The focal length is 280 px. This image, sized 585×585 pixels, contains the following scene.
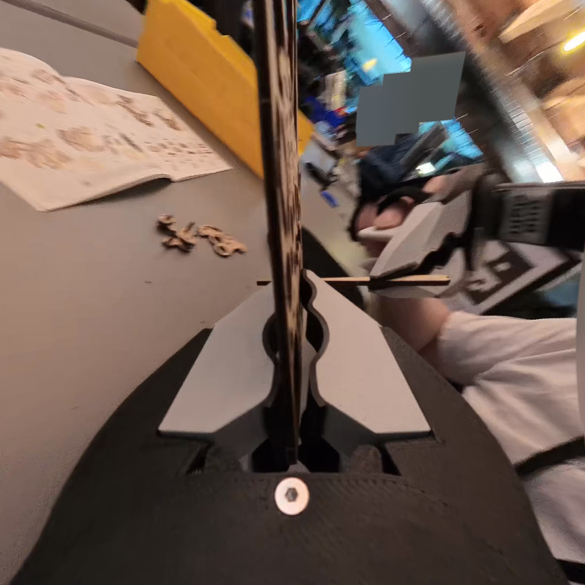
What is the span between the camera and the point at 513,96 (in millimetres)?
4533

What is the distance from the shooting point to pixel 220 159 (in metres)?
0.450

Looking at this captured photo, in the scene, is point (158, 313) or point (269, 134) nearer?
point (269, 134)

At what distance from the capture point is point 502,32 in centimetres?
422.2

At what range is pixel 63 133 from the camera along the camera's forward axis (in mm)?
236

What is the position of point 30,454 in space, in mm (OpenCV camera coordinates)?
(-109, 68, 119)

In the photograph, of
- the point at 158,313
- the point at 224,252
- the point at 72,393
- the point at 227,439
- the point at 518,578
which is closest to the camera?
the point at 518,578

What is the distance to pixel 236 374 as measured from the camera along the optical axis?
0.257 feet

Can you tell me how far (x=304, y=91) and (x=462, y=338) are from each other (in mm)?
1071

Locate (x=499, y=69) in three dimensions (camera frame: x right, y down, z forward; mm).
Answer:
(3247, -3478, 4439)

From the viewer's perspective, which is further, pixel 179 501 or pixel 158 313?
pixel 158 313

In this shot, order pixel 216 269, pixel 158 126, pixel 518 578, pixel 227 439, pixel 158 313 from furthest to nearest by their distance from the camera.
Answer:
1. pixel 158 126
2. pixel 216 269
3. pixel 158 313
4. pixel 227 439
5. pixel 518 578

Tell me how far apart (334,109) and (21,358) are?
2.334 m

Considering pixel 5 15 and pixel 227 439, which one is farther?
pixel 5 15

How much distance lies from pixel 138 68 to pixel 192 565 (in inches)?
23.76

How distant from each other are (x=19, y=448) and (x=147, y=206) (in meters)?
0.207

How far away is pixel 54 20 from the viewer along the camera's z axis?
36.7 cm

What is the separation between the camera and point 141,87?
41.5 cm

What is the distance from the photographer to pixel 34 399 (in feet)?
0.431

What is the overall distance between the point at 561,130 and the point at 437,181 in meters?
6.598

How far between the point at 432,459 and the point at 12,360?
178 millimetres

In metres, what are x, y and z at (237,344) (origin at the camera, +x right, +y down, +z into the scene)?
(-0.017, 0.017, 0.089)

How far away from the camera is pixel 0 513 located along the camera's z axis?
105 mm
